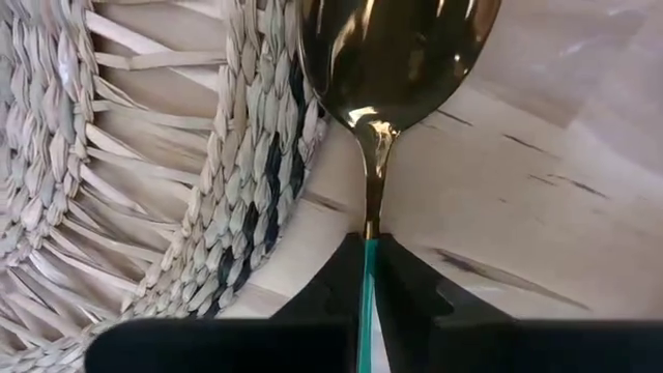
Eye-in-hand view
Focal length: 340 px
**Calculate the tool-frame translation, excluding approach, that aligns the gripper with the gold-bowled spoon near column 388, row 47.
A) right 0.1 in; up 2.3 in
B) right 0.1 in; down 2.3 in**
A)

